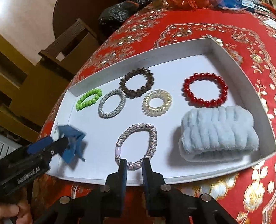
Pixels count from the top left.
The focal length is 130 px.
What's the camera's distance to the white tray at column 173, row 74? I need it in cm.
21.1 cm.
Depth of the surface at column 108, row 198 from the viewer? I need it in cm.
6.5 cm.
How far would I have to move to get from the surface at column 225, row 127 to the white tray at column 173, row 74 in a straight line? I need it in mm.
141 mm.
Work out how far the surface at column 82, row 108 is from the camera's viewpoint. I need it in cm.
27.3 cm.
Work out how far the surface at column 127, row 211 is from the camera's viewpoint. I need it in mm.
123 mm.
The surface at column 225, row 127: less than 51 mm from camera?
No.
